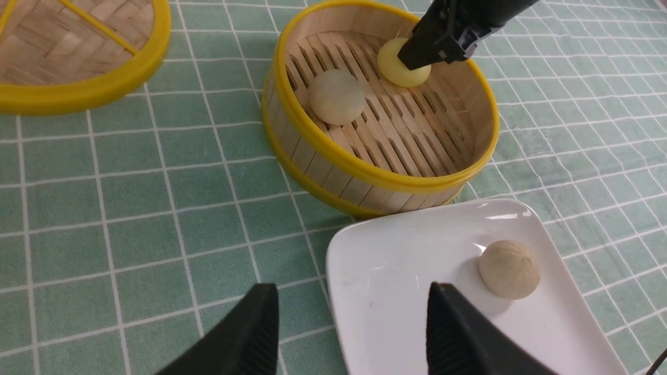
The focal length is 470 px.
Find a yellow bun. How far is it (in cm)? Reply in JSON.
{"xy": [404, 77], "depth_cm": 47.9}
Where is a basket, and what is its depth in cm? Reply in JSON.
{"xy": [392, 163], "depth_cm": 43.6}
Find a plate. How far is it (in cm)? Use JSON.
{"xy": [399, 251], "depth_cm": 41.1}
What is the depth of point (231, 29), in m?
0.50
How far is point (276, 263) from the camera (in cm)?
37.4
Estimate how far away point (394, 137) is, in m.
0.45
